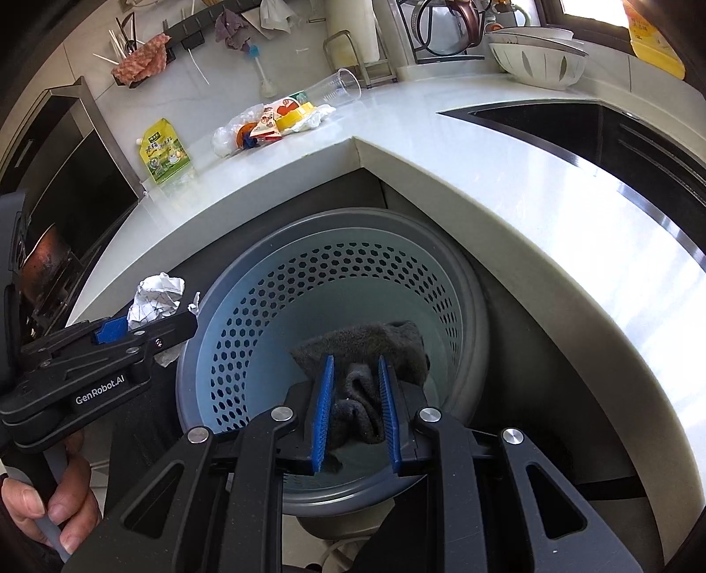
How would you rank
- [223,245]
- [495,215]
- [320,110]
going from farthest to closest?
[320,110]
[223,245]
[495,215]

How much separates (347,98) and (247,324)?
0.39 m

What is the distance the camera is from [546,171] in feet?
0.39

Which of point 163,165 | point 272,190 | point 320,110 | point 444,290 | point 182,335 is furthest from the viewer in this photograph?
point 163,165

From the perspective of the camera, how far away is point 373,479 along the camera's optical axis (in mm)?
116

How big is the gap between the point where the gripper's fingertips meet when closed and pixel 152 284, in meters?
0.14

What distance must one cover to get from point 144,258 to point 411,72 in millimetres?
617

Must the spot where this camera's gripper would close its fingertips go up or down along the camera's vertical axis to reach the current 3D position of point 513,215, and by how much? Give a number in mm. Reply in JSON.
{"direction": "up", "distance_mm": 75}

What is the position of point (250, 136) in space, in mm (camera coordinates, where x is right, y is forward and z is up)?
(-142, 302, 224)

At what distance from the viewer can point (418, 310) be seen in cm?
29.0

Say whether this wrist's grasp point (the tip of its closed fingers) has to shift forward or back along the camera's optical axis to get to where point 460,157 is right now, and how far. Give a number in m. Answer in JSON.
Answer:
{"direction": "forward", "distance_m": 0.019}

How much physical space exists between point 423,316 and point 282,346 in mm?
185

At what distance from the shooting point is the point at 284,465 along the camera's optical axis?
6.4 cm

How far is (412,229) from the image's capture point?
0.711 feet

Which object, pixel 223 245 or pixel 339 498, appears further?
pixel 223 245

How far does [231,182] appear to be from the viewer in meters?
0.25

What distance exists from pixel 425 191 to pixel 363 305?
0.20 m

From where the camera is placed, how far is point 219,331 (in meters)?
0.26

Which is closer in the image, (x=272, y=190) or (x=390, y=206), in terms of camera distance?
(x=272, y=190)

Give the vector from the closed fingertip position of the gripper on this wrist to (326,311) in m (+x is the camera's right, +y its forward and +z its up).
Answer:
(-0.038, 0.227, 0.022)

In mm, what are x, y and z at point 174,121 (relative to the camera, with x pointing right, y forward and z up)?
(-511, 515, 508)

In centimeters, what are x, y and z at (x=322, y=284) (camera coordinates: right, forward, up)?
(-4.0, 33.1, 2.0)

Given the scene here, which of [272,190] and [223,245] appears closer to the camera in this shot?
[272,190]

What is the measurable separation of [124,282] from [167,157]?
571 mm

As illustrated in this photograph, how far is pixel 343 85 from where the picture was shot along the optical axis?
1.140ft

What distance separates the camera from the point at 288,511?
0.12 m

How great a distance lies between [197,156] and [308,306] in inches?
25.24
